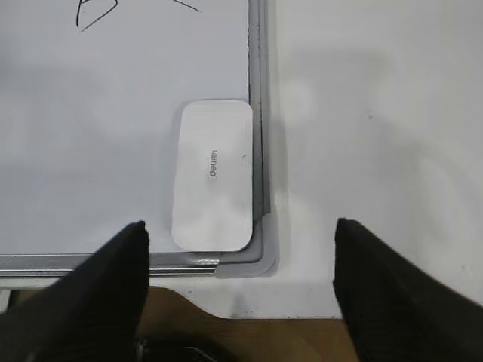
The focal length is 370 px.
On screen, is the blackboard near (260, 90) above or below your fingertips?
above

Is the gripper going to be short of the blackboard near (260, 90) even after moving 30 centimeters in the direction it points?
no

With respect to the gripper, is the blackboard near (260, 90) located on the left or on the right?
right

